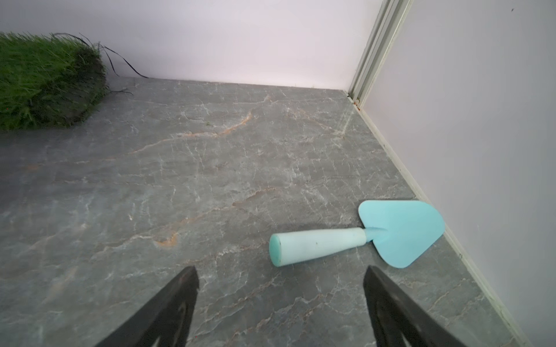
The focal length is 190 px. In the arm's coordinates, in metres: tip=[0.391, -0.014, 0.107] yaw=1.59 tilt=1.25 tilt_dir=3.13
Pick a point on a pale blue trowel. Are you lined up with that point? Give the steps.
Pale blue trowel: pixel (346, 243)
Spot straight below the gripper: (267, 318)
Offset right in the image ≈ 0.074 m
Offset up in the image ≈ 0.058 m
Image right, in the arm's axes = (cos(yaw), sin(yaw)) = (cos(1.59), sin(1.59)) = (-0.019, 1.000)
Image up, in the arm's axes = (-sin(yaw), cos(yaw)) = (-1.000, -0.019)
Move = offset right * image right + offset up * image up = 0.074 * (-0.019, 1.000) + 0.058 * (-1.000, -0.019) = (-0.059, 0.073) m
Goal = tip + move = (0.391, -0.014) + (-0.059, 0.073) = (0.332, 0.059) m
Distance to move = sqrt((-0.059)^2 + 0.073^2) = 0.094 m
Lined up (within 0.02 m)? 0.094 >= 0.02, so no
